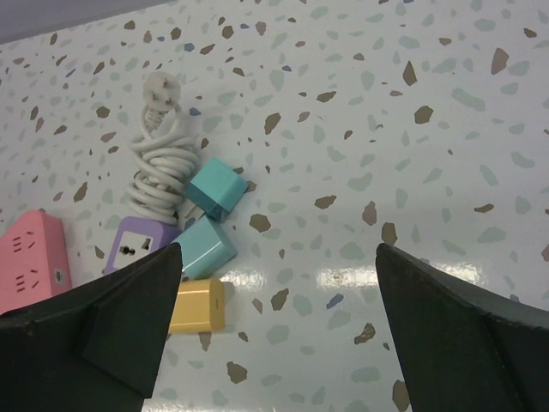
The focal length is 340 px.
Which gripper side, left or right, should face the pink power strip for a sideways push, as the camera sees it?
left
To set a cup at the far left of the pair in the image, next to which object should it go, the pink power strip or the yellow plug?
the pink power strip
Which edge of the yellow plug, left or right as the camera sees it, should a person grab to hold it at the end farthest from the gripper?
left
